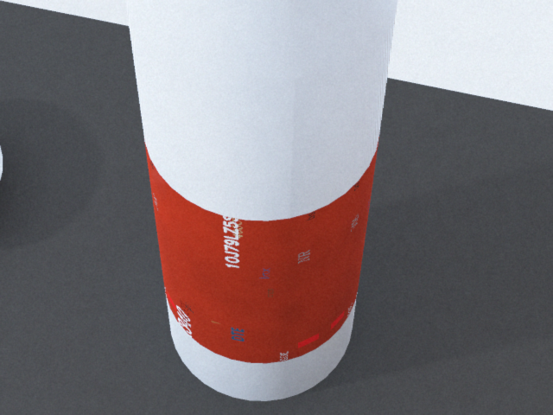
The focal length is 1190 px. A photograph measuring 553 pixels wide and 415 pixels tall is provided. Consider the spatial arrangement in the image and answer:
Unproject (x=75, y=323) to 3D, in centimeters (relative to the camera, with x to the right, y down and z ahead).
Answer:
(-9.6, 5.6, 57.2)

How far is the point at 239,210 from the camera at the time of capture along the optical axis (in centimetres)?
41.7

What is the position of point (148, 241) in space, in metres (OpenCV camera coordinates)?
(-0.064, 0.017, 0.597)

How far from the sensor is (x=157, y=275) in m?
0.587

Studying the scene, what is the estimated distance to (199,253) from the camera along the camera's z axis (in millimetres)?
453

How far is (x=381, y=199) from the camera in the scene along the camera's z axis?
2.011ft

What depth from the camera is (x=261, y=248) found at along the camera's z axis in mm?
437

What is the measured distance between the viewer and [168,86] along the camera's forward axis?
37.6 cm

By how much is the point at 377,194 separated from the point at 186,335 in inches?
5.53

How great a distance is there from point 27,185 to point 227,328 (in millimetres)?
173

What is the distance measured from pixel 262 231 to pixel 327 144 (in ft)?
0.163

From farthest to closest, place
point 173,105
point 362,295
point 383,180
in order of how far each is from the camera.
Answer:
point 383,180, point 362,295, point 173,105

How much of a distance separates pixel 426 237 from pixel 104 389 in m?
0.176

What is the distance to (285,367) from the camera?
1.721 ft

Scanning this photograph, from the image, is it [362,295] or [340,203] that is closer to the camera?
[340,203]

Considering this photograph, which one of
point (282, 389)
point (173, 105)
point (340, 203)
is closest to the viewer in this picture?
point (173, 105)

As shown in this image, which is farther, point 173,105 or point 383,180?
point 383,180

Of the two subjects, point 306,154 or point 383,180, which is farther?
point 383,180

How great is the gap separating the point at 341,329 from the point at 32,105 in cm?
22.4

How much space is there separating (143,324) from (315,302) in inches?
4.73

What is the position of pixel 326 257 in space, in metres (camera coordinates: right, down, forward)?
(0.019, 0.019, 0.457)

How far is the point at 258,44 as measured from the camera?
13.81 inches

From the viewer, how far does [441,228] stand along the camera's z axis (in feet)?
1.980
